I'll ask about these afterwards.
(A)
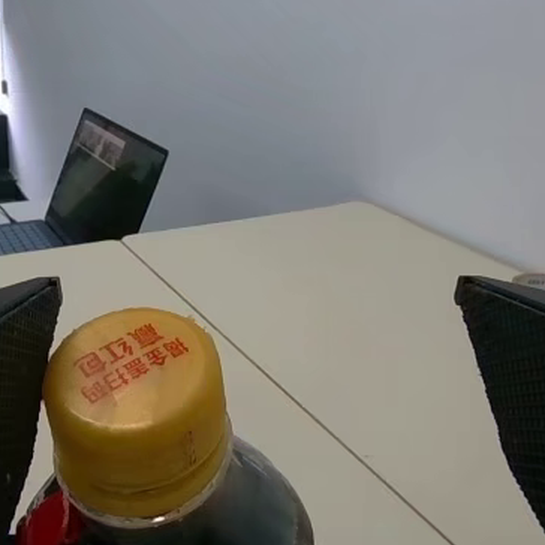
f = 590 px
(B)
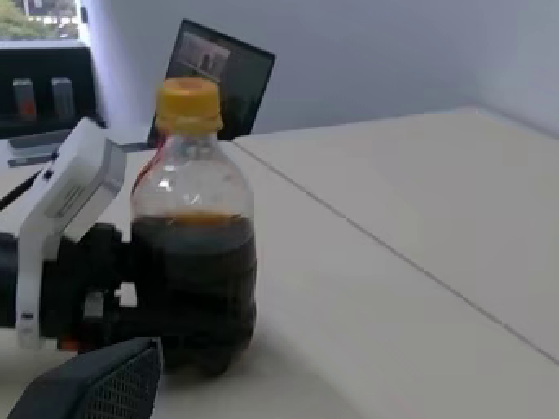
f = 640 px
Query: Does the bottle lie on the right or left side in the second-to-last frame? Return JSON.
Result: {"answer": "left"}
